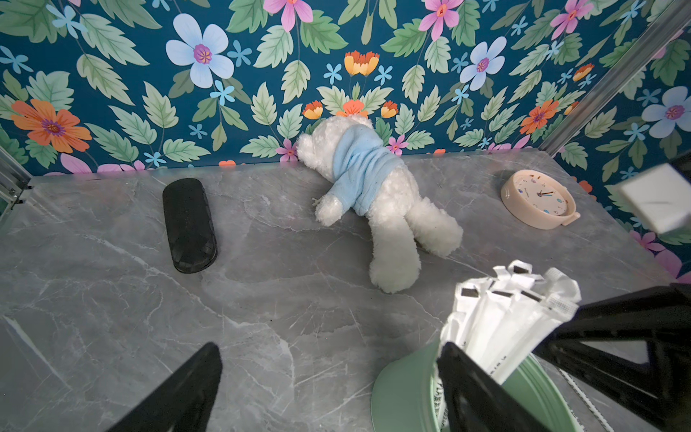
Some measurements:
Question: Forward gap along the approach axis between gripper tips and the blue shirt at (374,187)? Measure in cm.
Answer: 28.2

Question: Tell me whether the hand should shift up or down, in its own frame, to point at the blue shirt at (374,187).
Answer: down

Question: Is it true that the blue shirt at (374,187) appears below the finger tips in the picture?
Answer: no

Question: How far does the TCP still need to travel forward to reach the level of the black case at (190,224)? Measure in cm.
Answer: 25.3

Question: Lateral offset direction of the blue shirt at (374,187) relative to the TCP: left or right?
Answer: right

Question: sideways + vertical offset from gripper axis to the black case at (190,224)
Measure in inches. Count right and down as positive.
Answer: [-8.4, 3.2]

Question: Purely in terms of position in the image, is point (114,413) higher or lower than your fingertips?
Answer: lower

